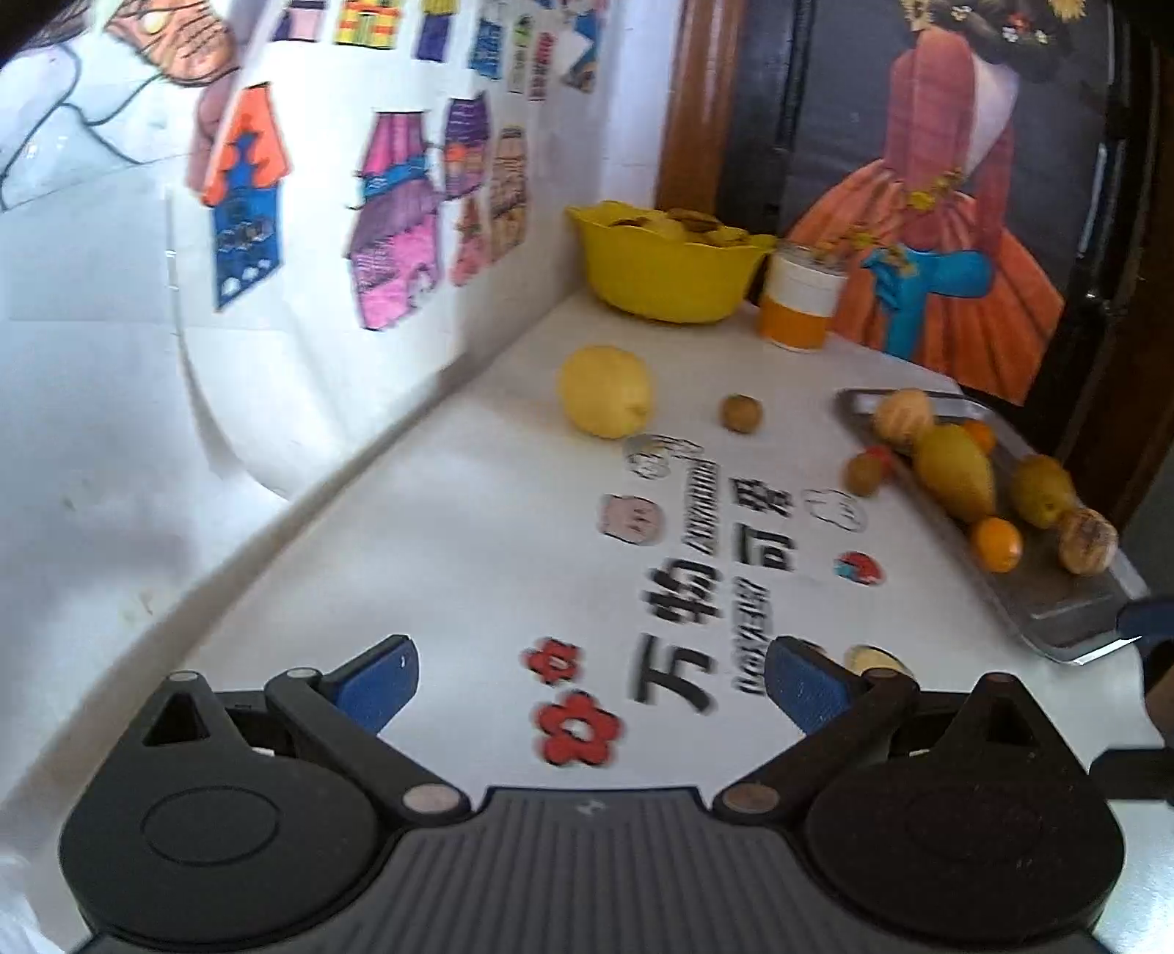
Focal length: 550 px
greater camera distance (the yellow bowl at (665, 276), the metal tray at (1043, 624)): yellow bowl
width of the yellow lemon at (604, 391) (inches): 2.2
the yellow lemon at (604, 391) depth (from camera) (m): 0.300
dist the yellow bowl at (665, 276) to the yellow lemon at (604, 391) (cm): 22.2
